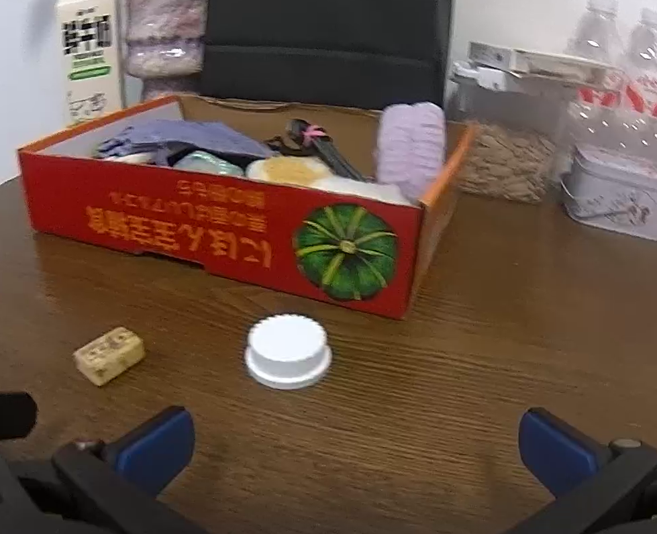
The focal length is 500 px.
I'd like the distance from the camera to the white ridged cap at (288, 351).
22.8 centimeters
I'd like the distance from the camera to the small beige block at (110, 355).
22.5 centimeters
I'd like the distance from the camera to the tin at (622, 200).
39.6 centimeters
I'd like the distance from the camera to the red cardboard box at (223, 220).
28.9 centimeters
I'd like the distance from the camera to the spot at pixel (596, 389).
22.7 centimeters
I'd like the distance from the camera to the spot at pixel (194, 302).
28.6 centimeters
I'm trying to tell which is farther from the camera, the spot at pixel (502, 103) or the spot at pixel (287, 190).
the spot at pixel (502, 103)
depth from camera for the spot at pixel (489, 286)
31.4 centimeters
